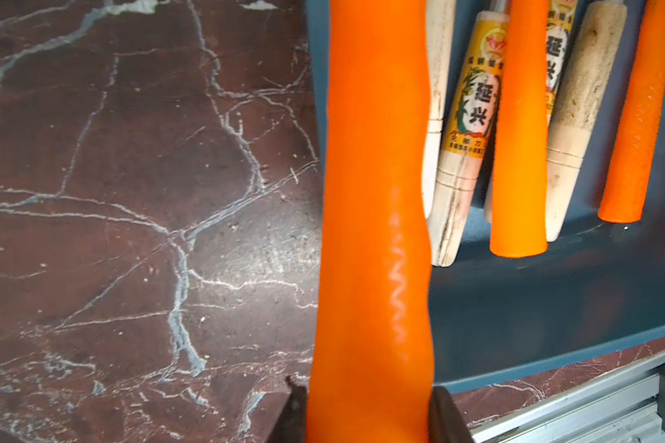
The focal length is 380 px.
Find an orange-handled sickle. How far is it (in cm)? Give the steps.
Location: (520, 171)
Opposite edges: (501, 89), (545, 89)
Apparent size = 545 - 501 = 44 px
True size ≈ 2.1 cm
Distance from the camera = focal length × true size / apparent size = 380 × 2.1 / 44 = 18.1 cm
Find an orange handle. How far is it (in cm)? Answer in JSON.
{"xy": [640, 121], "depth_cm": 23.2}
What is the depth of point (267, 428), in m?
0.242
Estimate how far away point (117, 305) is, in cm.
19.8
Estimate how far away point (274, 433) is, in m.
0.077
